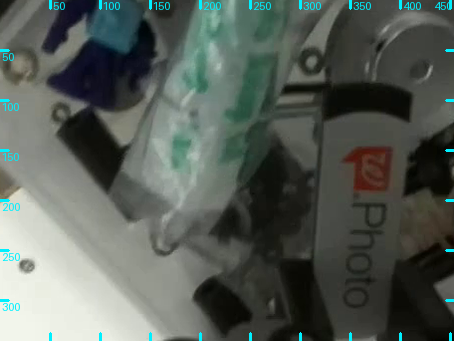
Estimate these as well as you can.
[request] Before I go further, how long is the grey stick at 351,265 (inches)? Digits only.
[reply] 2.2
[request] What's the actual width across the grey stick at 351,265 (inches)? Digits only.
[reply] 0.7
